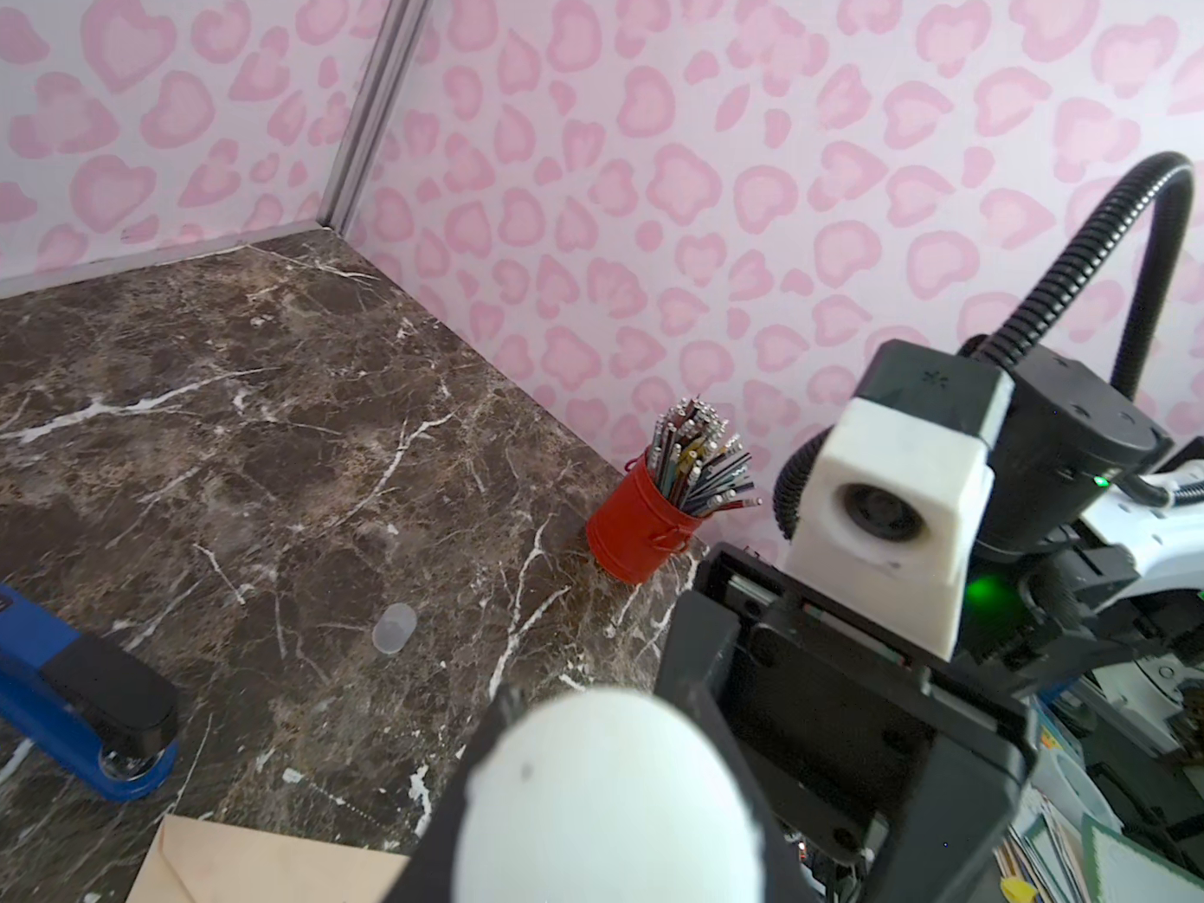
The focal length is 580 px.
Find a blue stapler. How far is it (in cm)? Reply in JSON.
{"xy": [85, 699], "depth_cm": 28.4}
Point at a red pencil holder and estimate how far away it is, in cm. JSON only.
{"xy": [639, 529], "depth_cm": 59.4}
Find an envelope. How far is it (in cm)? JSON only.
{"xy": [206, 861], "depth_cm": 30.6}
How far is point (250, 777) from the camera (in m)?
0.343
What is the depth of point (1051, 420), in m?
0.189
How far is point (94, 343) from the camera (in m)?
0.477
